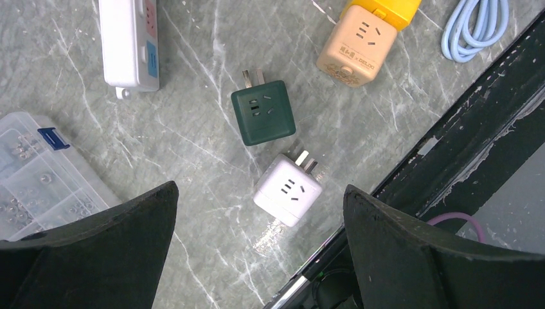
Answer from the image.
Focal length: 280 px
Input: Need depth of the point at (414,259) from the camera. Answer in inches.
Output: roughly 2.9 inches
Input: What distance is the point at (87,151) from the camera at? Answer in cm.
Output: roughly 33.4 centimetres
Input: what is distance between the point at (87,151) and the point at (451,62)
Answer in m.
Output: roughly 0.459 metres
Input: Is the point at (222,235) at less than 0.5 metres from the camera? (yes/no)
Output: yes
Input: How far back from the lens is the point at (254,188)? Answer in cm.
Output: roughly 35.2 centimetres
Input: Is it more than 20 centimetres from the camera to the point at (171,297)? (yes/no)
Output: yes
